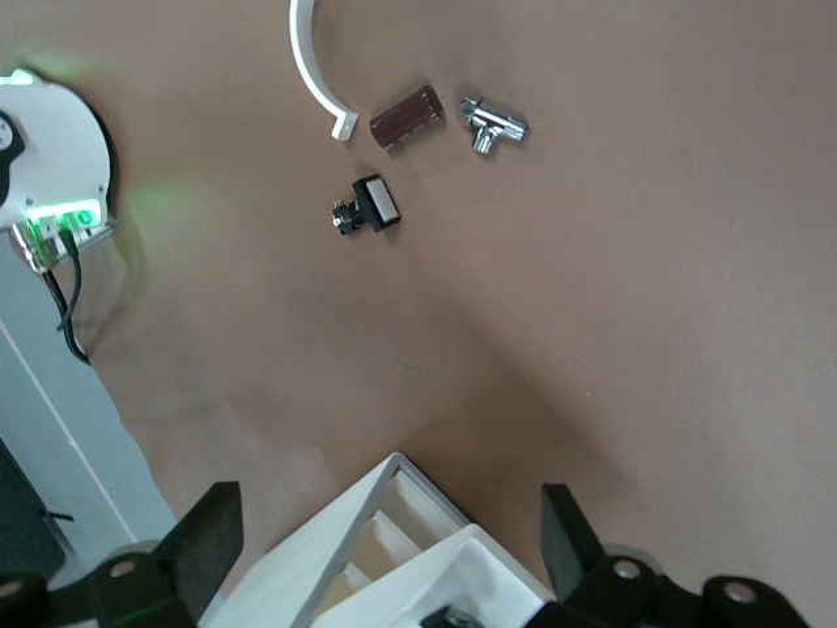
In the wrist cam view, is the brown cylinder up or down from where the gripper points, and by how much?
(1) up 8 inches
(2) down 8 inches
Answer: (1)
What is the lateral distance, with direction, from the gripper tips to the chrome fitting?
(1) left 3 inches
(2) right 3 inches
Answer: (2)
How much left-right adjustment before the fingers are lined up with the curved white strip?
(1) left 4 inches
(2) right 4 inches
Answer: (1)
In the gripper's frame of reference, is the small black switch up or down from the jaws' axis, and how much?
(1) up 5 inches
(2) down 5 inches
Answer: (1)
